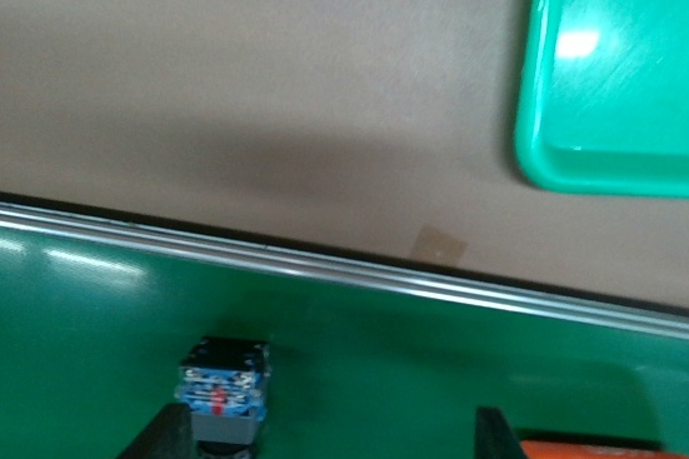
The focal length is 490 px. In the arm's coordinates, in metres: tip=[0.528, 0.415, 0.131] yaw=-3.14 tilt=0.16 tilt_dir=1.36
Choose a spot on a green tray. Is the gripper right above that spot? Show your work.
Green tray: pixel (643, 103)
Where the gripper would land: (349, 331)
Error right in the image ~ 0.157 m
Error up in the image ~ 0.105 m
Image right, in the arm's axes = (cos(yaw), sin(yaw)) = (cos(-3.14), sin(-3.14)) = (-1.000, -0.002)
Image up, in the arm's axes = (-sin(yaw), cos(yaw)) = (0.002, -1.000)
Move = error right * image right + error up * image up = 0.157 * (-1.000, -0.002) + 0.105 * (0.002, -1.000) = (-0.157, -0.105) m
Target = tip + move = (0.528, 0.415) + (-0.157, -0.105) = (0.371, 0.310) m
Length of the move = sqrt((-0.157)**2 + (-0.105)**2) = 0.189 m
Lined up (within 0.02 m)? 0.189 >= 0.02, so no
